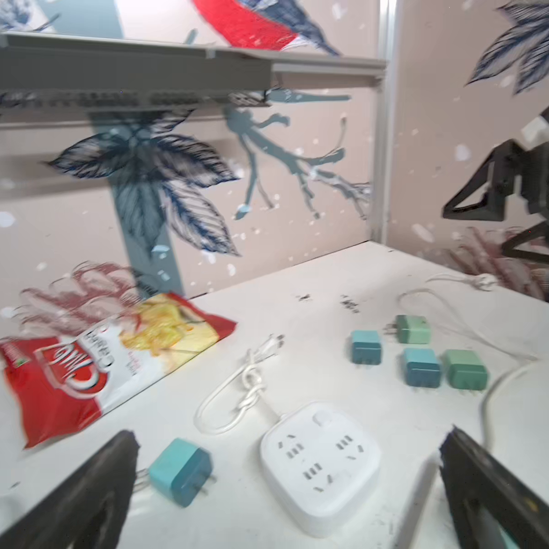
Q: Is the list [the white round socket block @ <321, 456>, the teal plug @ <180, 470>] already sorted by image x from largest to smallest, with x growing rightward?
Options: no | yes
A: yes
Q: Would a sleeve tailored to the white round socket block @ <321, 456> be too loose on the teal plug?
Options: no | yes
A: yes
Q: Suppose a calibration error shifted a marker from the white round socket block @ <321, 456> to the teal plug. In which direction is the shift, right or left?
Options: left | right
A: left
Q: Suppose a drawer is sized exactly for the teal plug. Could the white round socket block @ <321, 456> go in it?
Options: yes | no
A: no
